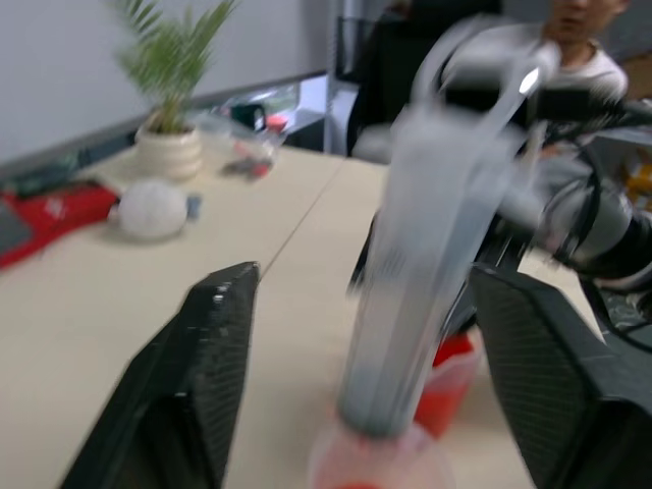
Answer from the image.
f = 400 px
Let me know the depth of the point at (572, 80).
16.2 cm
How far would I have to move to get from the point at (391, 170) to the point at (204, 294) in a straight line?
7.1 cm
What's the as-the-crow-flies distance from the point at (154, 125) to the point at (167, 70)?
10.1 cm
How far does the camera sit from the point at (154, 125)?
62.0 cm
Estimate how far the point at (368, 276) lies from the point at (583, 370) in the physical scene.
8.1 cm
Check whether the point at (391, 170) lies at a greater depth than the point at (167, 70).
no
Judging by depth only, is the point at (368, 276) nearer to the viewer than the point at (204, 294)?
no
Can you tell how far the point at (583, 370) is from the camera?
6.0 cm
